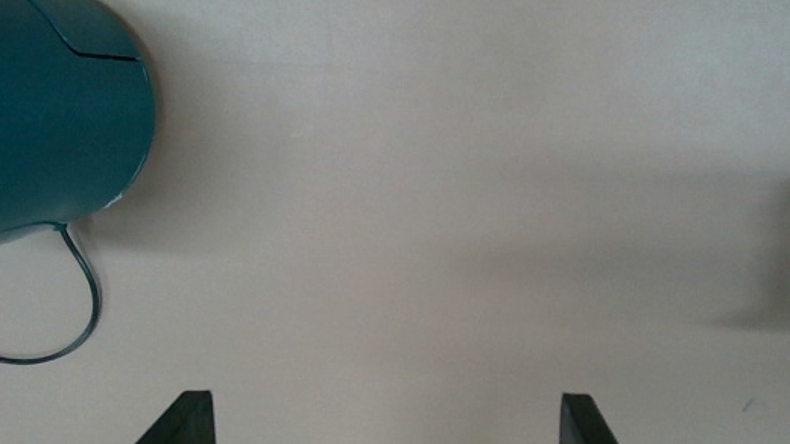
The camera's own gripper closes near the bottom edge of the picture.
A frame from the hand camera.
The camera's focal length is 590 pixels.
In the camera's picture, would you move the gripper up or down to point at the big dark teal container @ (43, 104)? Use a full sentence.
Answer:
In the camera picture, the jaws need to travel toward the big dark teal container @ (43, 104) by going up.
Determine if the end effector, advanced 7.5 inches along its pointing direction, would still be short of the big dark teal container @ (43, 104). Write 1 for yes and 0 for no.
Answer:
1
By how much, and which way, is the big dark teal container @ (43, 104) off to the side of the gripper? Use a full sentence.
Answer:
Measured sideways from the fingers, the position of the big dark teal container @ (43, 104) is 10.2 inches to the left.
